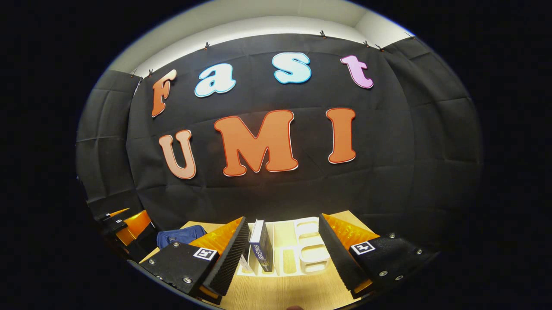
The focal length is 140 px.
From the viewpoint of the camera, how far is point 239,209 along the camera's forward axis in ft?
2.400

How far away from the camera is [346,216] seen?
0.692 m

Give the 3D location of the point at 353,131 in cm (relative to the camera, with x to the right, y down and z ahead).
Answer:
(40.8, -16.4, 63.4)

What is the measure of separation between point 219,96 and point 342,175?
2.609ft

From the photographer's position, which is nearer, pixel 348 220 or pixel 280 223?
pixel 280 223

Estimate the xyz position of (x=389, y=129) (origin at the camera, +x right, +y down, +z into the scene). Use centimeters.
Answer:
(70.0, -20.6, 62.7)

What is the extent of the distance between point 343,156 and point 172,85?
1.100m

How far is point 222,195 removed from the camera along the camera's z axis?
2.318 ft

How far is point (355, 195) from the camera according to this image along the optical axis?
71.6 cm

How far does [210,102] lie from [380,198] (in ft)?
4.010

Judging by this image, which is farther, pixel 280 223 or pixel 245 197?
pixel 245 197

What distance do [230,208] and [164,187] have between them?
1.557 ft

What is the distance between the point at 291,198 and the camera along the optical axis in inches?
27.78

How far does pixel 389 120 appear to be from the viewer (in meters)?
0.617

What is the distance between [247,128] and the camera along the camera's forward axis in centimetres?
61.4

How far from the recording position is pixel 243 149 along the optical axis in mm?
630

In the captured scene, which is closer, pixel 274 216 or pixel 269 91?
pixel 269 91

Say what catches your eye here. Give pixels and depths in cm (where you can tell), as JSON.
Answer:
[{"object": "schoolbag", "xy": [179, 237], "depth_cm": 44.5}, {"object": "white bookshelf", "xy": [308, 252], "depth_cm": 33.8}, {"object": "wooden table", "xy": [280, 292]}, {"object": "dark upright book", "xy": [261, 246], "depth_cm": 33.9}]
